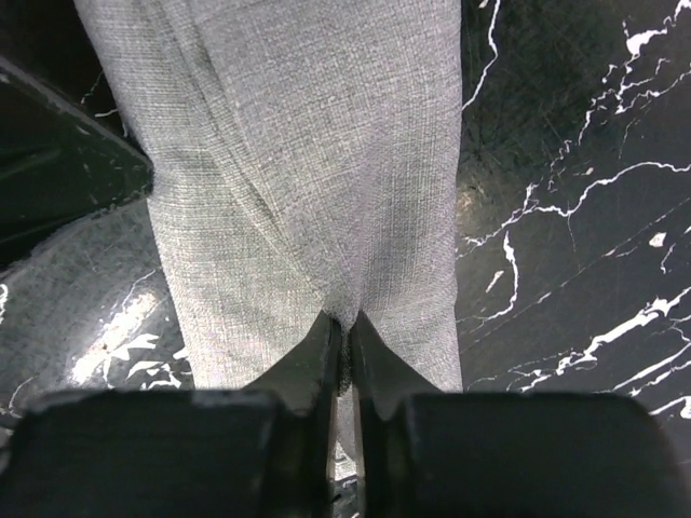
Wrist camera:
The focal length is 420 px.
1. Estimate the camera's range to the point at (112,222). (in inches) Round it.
6
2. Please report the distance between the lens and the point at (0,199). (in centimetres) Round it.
9
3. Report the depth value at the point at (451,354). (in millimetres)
165
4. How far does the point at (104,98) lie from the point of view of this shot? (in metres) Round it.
0.13
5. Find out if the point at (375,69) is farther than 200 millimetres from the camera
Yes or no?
No.
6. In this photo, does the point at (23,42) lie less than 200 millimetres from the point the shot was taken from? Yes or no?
Yes.
